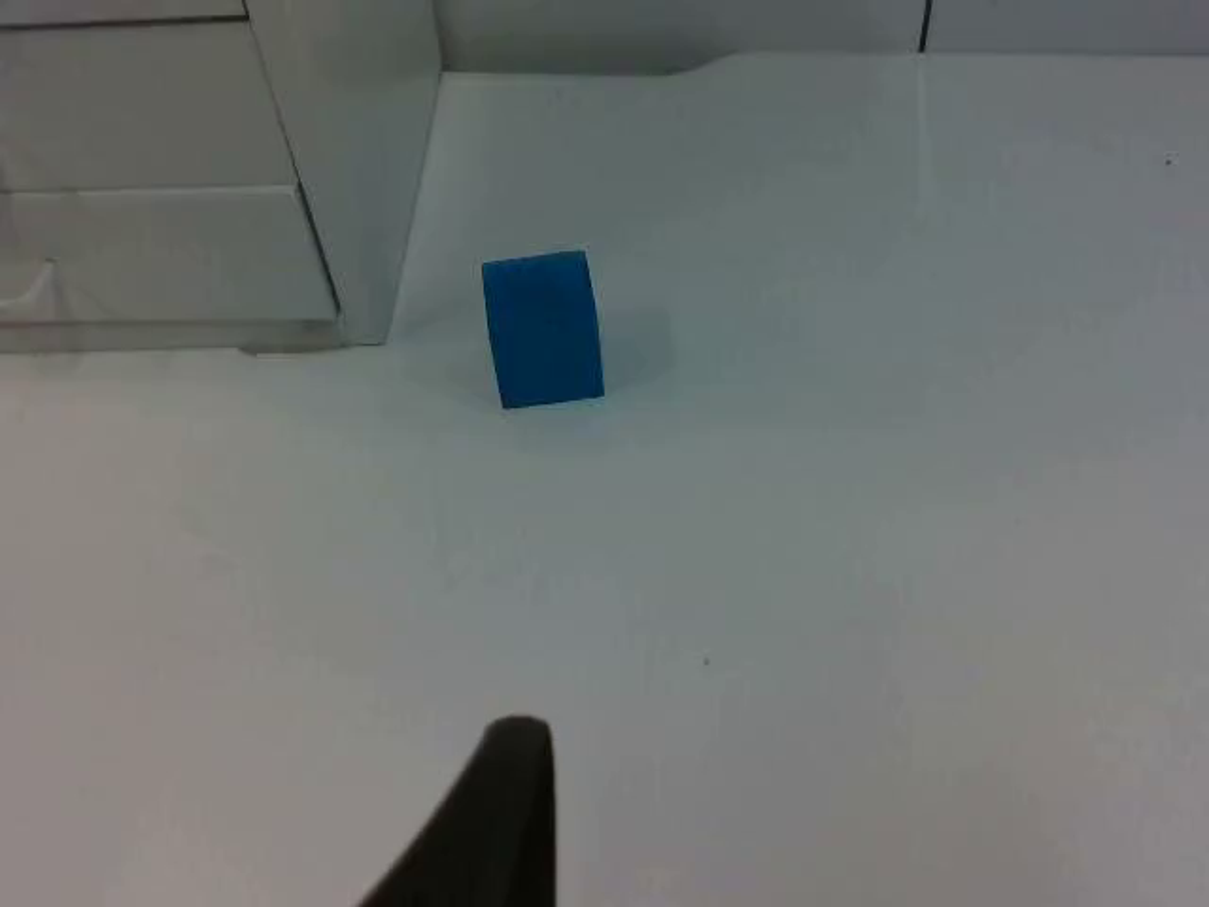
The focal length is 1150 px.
- 7 cm: is the blue block wider than that?
(1) No (2) Yes
- 1
- In the actual world, the white drawer handle at pixel x=40, y=282 is how far from the bottom drawer at pixel x=161, y=256?
(1) 6.1 cm (2) 4.0 cm (3) 1.8 cm (4) 2.7 cm
- 1
